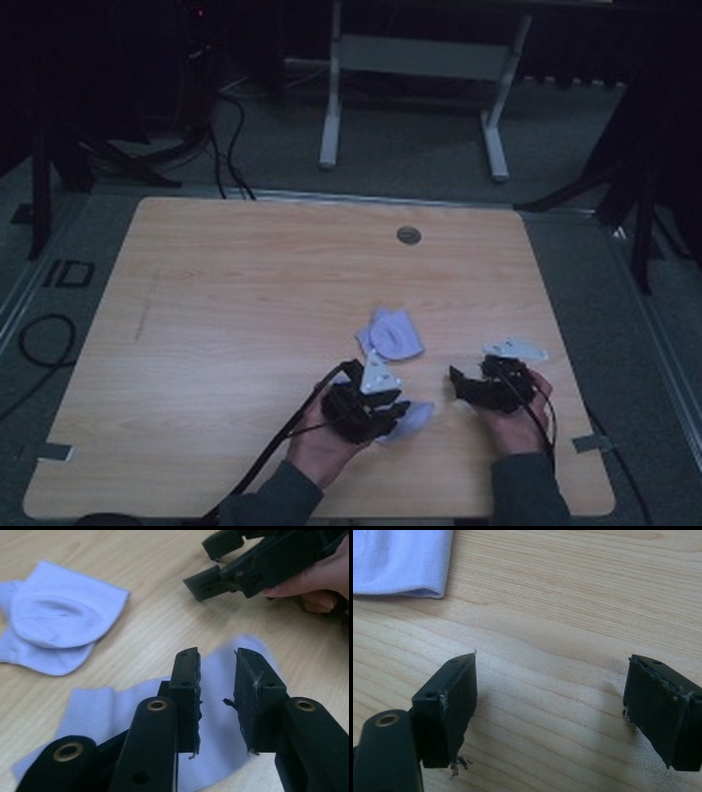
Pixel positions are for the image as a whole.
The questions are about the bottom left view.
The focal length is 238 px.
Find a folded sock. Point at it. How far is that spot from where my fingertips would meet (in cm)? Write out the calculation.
Where the fingertips would meet: at (215, 677), depth ≈ 11.4 cm
Folded sock: at (51, 622), depth ≈ 18.6 cm
Forward = object depth - fingertip depth = 18.6 - 11.4 = 7.2 cm
Right of the fingertips ≈ -12.3 cm
Down from the fingertips ≈ -3.8 cm
Straight-line distance = √(forward² + right² + down²) = √(7.2² + (-12.3)² + (-3.8)²) = 14.8 cm
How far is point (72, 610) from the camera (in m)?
0.193
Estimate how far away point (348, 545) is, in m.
0.179
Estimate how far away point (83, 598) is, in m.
0.201
